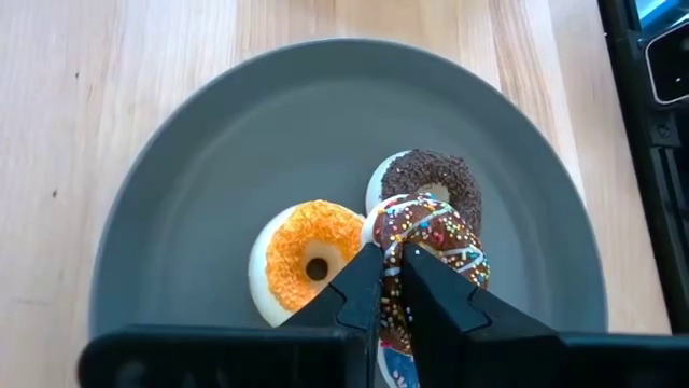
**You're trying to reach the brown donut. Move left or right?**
Right.

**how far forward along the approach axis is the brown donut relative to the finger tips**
0.043 m.

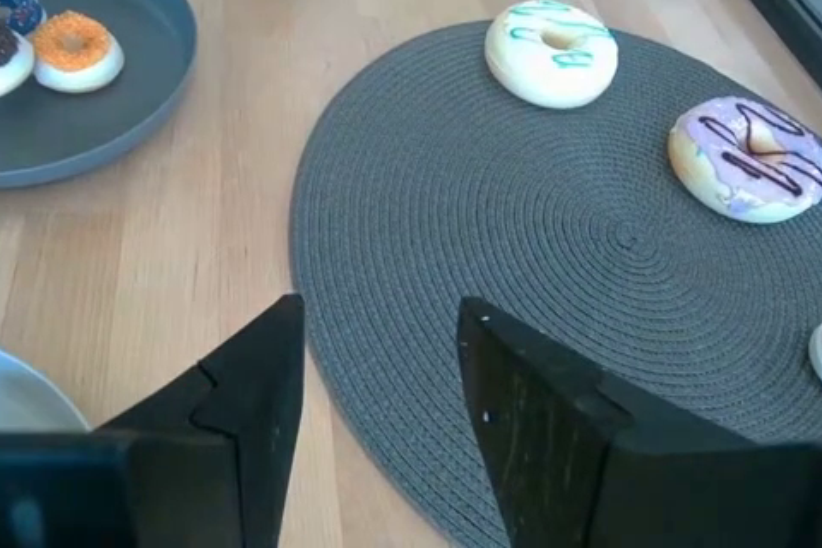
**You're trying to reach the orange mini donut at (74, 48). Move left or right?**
Left.

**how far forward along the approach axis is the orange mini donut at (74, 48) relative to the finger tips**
0.234 m.

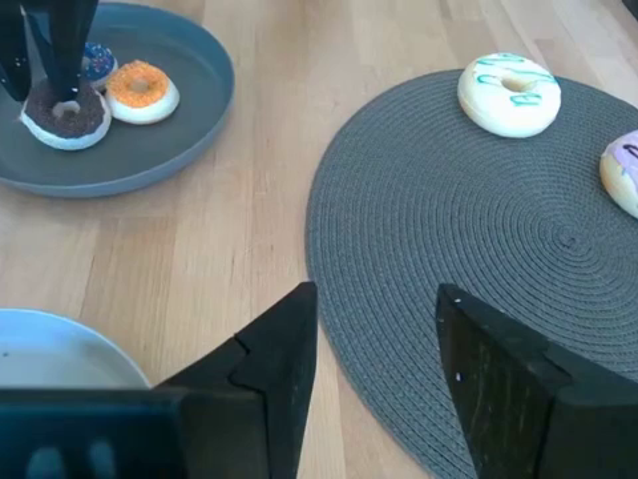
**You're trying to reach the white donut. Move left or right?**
Right.

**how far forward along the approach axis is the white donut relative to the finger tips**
0.265 m.

